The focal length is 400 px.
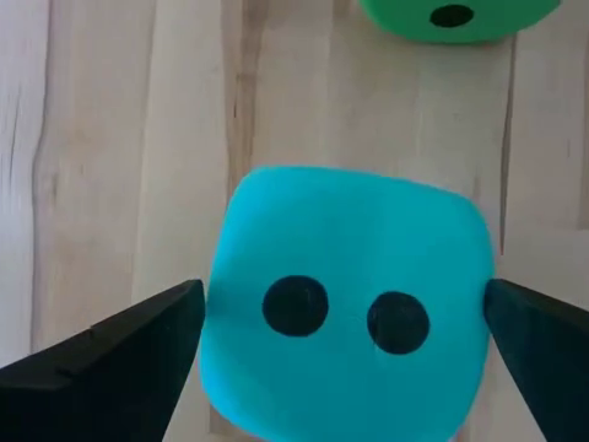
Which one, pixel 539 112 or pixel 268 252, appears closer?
pixel 268 252

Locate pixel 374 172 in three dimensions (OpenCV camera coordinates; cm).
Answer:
(3.8, -2.3, 18.7)

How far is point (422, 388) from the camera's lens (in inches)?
4.07

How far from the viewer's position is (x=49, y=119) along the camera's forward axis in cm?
20.5

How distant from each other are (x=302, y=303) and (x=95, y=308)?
0.14 metres

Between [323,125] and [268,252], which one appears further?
[323,125]

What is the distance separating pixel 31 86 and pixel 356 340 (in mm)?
207

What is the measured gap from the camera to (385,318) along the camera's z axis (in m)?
0.10

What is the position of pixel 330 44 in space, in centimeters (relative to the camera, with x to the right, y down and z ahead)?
(1.8, -8.5, 19.1)

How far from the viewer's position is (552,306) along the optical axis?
8.4 cm

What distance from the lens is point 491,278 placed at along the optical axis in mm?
108

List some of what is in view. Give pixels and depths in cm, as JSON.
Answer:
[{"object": "teal die", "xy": [345, 307], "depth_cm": 10.7}]

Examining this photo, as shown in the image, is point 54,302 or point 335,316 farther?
point 54,302

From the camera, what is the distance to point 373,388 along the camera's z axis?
4.11 inches

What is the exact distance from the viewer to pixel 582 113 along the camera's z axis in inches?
6.97

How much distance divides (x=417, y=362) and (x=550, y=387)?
3.2cm

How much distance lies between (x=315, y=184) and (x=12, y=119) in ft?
0.59

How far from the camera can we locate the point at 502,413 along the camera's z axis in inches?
6.94
